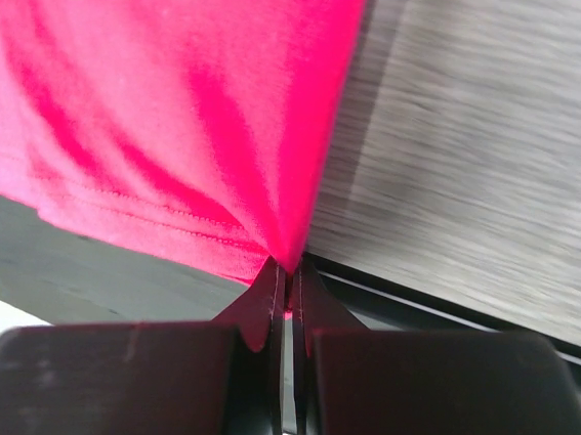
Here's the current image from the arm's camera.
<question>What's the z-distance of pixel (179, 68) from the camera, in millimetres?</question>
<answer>It's 115mm away.</answer>
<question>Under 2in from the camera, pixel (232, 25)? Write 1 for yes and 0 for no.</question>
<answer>0</answer>
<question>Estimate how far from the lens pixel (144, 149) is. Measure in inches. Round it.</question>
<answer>Around 5in.</answer>
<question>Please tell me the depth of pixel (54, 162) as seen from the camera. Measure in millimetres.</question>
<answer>Around 154mm.</answer>
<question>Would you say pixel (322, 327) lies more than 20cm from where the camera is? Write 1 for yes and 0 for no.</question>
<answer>0</answer>
